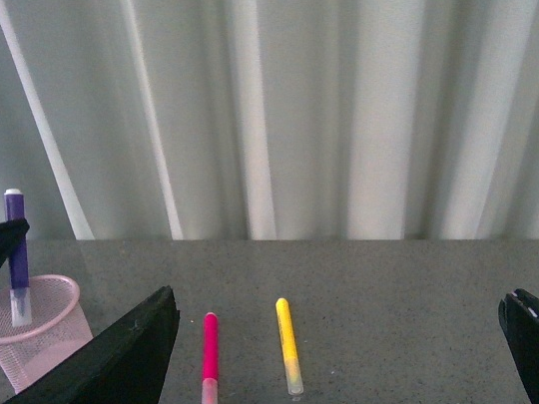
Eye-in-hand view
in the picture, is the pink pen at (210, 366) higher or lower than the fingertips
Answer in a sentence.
The pink pen at (210, 366) is lower in the picture.
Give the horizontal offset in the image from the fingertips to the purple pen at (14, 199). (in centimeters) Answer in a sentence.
I need to move sideways to line up with the purple pen at (14, 199), and the move is 27.3 cm left.
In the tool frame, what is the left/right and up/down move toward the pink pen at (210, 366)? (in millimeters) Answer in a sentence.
To center the pink pen at (210, 366) on the tool axis, the gripper moves 104 mm left and 284 mm down.
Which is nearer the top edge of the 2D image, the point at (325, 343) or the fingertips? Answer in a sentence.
The fingertips are closer to the top edge than the point at (325, 343).
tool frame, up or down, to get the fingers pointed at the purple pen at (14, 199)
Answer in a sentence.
For pointing at the purple pen at (14, 199), the required vertical shift in gripper coordinates is down.
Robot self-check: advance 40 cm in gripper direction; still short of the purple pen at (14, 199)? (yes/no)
No
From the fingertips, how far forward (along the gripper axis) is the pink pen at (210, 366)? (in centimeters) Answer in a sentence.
In the gripper's forward direction, the gap from the tips to the pink pen at (210, 366) measures 20.5 cm.
